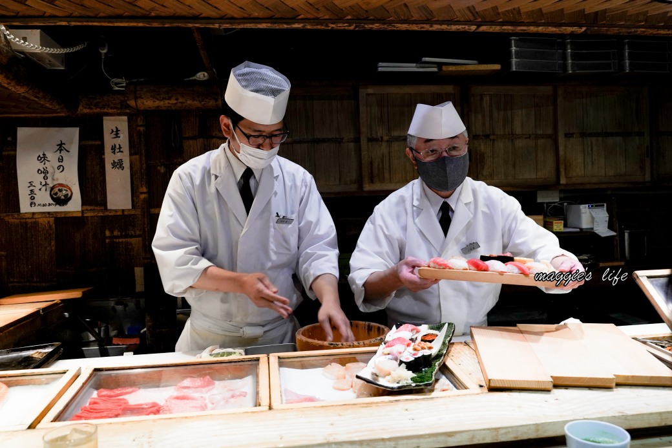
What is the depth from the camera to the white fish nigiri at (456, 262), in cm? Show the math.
Opposite edges: (447, 262), (467, 263)
Real size across the line of sight ≈ 8.5 cm
Size in pixels = √((467 − 447)² + (263 − 262)²) = 20 px
Focal length ≈ 520 px
Depth = focal length × real size ÷ size in pixels = 520 × 8.5 ÷ 20 = 221.0 cm
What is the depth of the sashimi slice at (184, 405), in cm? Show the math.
Opposite edges: (161, 407), (207, 404)
Real size across the line of sight ≈ 14.5 cm
Size in pixels = √((207 − 161)² + (407 − 404)²) = 46 px
Depth = focal length × real size ÷ size in pixels = 520 × 14.5 ÷ 46 = 163.9 cm
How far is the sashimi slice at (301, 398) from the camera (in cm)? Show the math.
Opposite edges: (283, 399), (320, 399)
Real size across the line of sight ≈ 11.4 cm
Size in pixels = 320 − 283 = 37 px
Depth = focal length × real size ÷ size in pixels = 520 × 11.4 ÷ 37 = 160.2 cm
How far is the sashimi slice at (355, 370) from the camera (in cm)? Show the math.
Opposite edges: (344, 367), (365, 367)
Real size across the line of sight ≈ 7.4 cm
Size in pixels = 365 − 344 = 21 px
Depth = focal length × real size ÷ size in pixels = 520 × 7.4 ÷ 21 = 183.2 cm
